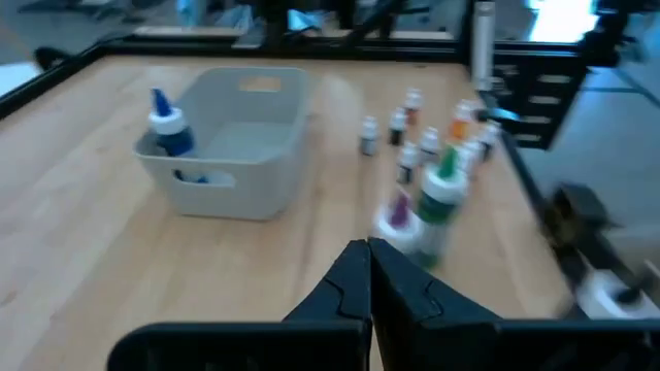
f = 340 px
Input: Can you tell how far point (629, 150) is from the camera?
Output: roughly 73.5 in
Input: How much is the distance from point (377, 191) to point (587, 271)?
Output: roughly 8.1 in
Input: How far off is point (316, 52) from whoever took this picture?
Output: roughly 25.5 in
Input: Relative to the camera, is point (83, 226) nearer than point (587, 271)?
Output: no
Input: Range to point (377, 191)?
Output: roughly 14.9 in
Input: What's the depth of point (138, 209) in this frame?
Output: roughly 13.9 in
